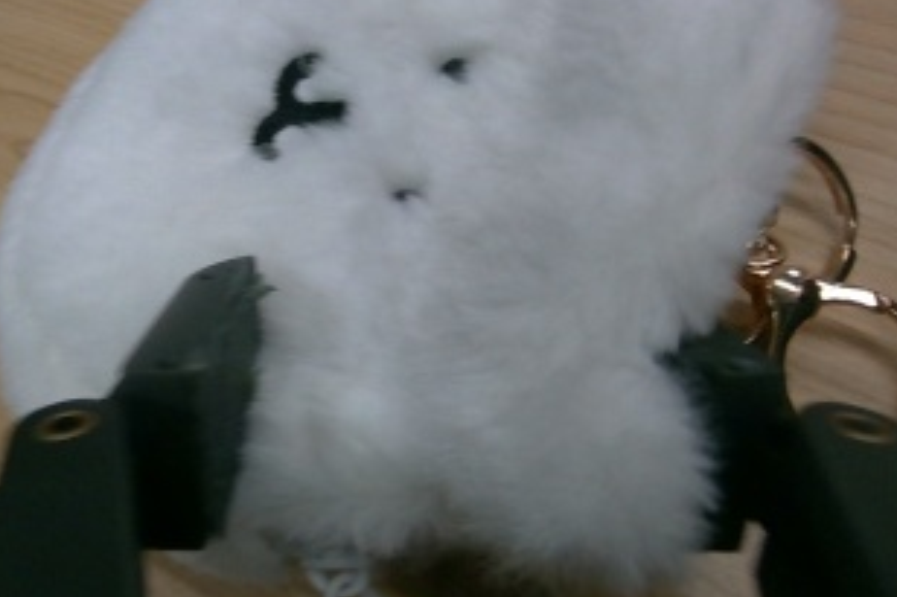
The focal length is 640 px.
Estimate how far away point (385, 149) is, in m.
0.109
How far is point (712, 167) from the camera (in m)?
0.091
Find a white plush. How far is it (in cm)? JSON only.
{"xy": [531, 420], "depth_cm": 7.9}
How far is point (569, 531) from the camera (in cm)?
7.4
